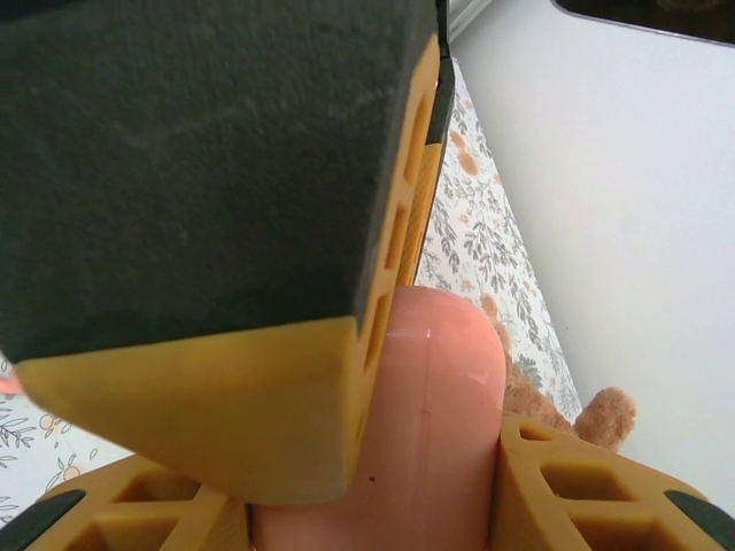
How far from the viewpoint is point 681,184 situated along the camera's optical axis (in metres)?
0.547

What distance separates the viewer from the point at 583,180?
2.108ft

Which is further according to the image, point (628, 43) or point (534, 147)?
point (534, 147)

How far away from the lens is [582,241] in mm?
641

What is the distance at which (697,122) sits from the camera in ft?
1.757

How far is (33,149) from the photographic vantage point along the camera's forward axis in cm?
4.9

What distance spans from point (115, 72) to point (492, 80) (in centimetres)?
82.1

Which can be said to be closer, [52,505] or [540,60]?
[52,505]

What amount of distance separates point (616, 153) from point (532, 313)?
0.808 feet

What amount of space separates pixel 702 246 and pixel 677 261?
0.031 m

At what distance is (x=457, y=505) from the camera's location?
0.069 m

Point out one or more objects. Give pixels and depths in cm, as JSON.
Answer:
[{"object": "case", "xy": [442, 426], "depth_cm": 7.2}]

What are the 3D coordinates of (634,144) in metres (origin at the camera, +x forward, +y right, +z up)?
(0.591, 0.350, 0.172)

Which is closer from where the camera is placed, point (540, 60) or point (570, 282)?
point (570, 282)

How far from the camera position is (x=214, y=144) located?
0.049 metres

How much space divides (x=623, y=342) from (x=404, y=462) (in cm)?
62.1

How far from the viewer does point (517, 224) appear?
0.721 meters

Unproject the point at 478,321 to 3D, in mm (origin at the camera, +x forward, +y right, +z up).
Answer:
(76, 18, -8)
